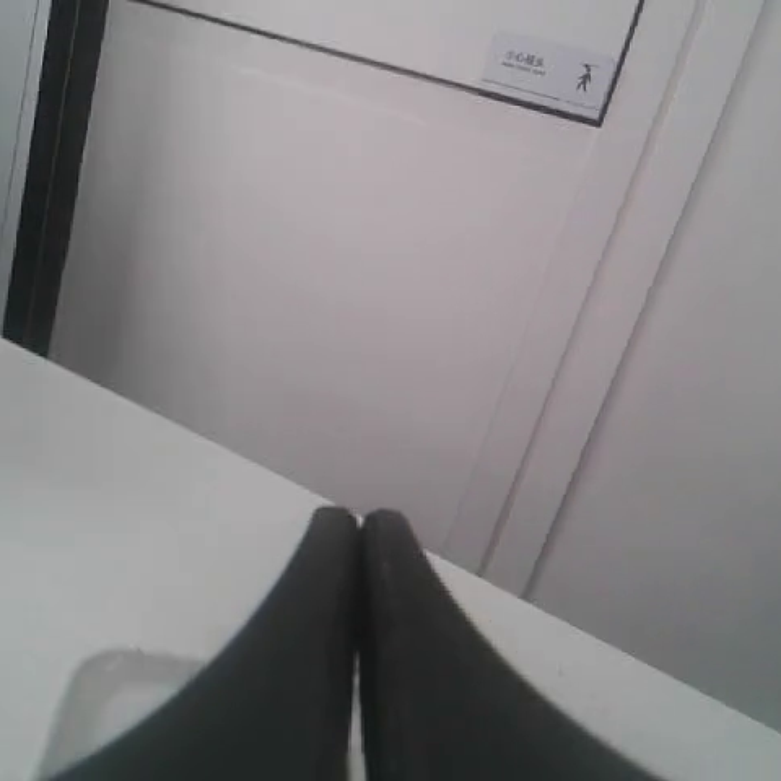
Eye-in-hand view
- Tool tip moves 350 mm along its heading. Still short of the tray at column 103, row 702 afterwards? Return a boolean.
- false
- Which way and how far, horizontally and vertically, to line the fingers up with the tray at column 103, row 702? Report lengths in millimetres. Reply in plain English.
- Slide 130 mm to the left and 244 mm down.
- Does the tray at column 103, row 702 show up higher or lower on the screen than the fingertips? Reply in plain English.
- In the image, the tray at column 103, row 702 appears lower than the fingertips.
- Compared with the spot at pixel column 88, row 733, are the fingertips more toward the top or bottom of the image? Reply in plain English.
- The fingertips are nearer the top of the image than the spot at pixel column 88, row 733.
